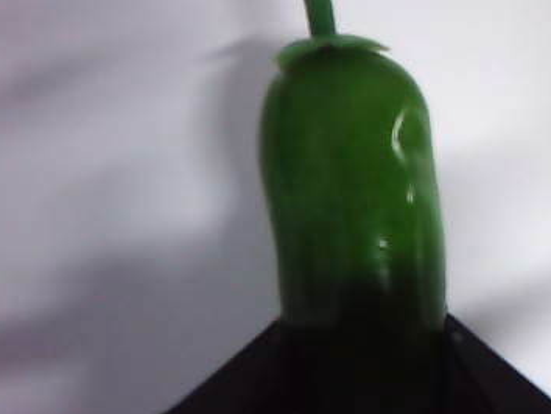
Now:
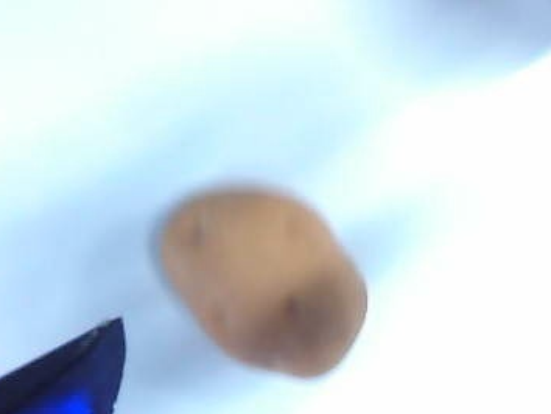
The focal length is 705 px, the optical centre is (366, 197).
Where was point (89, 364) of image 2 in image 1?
on the gripper
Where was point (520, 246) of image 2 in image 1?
out of view
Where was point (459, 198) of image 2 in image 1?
out of view
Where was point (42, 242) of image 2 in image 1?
out of view
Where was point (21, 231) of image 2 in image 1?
out of view
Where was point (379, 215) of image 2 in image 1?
out of view
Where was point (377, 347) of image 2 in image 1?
out of view
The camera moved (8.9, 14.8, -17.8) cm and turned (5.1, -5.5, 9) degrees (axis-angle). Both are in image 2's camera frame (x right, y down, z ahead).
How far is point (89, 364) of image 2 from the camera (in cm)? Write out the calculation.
Same point in image 1: it moves with the camera, so can't triangulate
Estimated depth ≈ 10.0 cm
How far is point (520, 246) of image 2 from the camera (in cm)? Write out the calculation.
Same point in image 1: out of view, so can't triangulate
Estimated depth ≈ 33.3 cm
